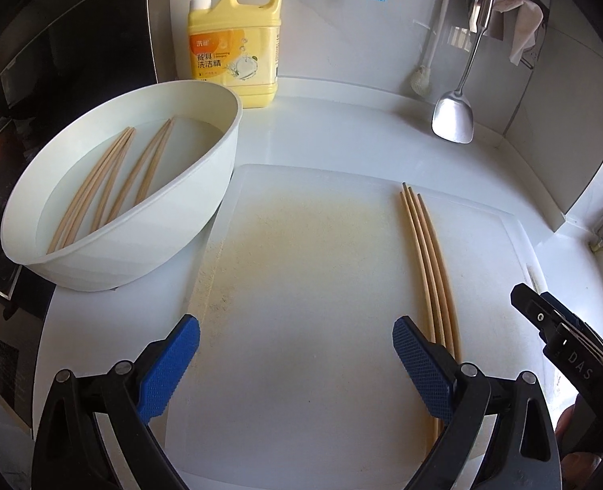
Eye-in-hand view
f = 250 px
Between the point at x=425, y=179 and the point at x=308, y=357, the one that lies farther from the camera is the point at x=425, y=179.
Between the point at x=211, y=184 and the point at x=391, y=53, the one that lies farther from the camera is the point at x=391, y=53.
Between the point at x=340, y=402 and the point at x=477, y=343, the one that lies farther from the camera is the point at x=477, y=343.
The camera sees the point at x=377, y=357 at a depth of 0.145 m.
